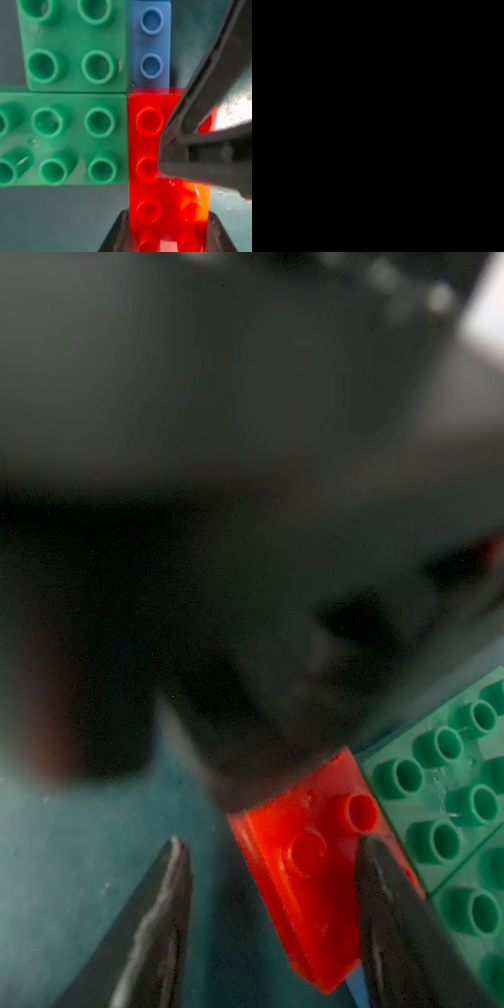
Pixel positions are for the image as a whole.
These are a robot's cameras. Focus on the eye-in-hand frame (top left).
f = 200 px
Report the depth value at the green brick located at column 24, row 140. 8cm
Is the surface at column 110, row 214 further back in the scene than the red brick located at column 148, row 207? yes
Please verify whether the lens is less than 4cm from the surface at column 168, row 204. no
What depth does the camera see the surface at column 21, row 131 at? 8cm
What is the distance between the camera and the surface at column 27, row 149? 8cm
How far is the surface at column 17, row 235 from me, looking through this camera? 13cm
